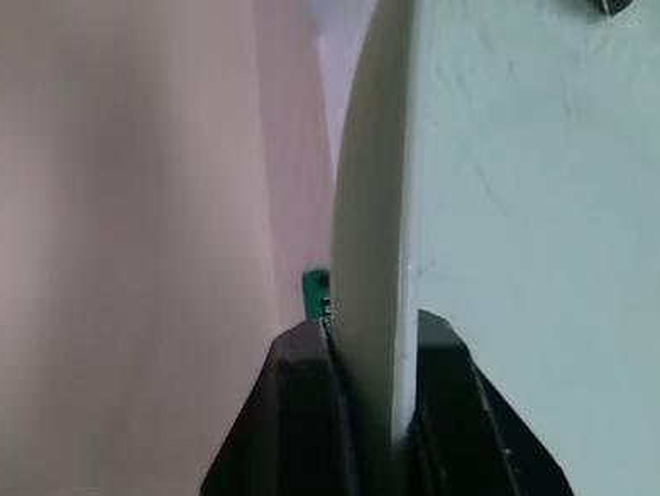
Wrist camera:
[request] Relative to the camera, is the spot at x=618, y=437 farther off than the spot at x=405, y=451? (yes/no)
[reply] Yes.
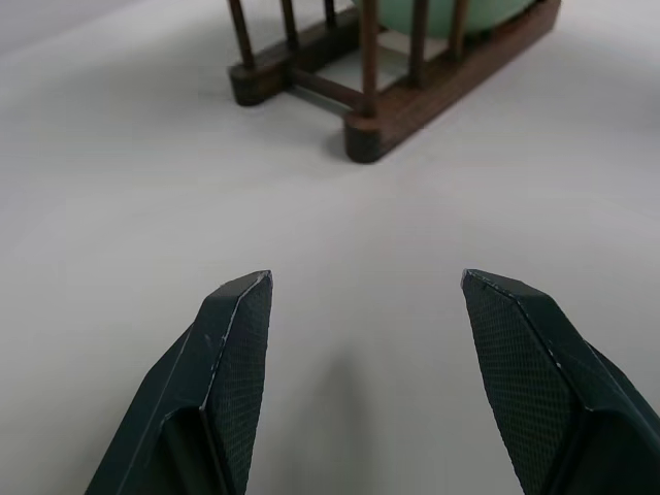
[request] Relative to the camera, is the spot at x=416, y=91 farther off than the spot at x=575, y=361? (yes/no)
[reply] Yes.
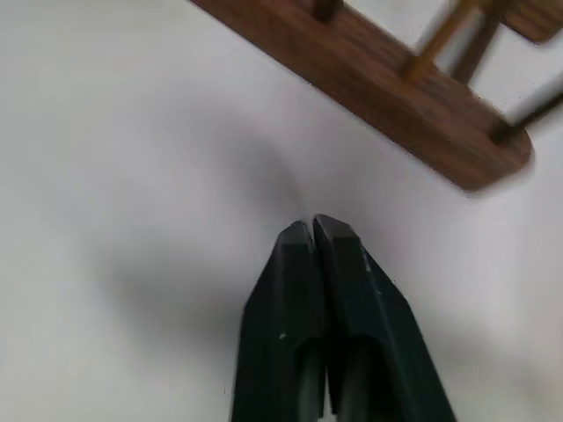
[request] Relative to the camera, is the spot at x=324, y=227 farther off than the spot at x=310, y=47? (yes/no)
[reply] No.
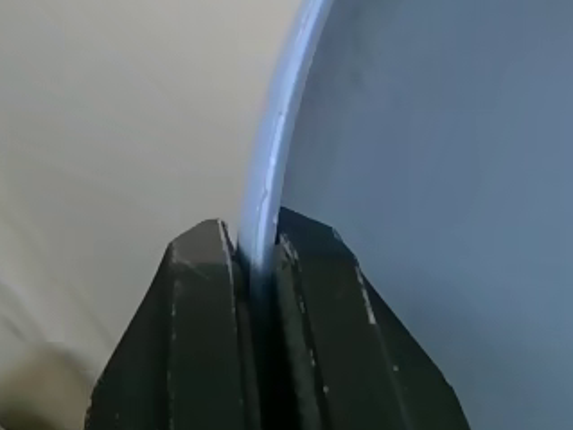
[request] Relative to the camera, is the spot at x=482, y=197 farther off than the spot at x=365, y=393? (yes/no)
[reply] Yes.
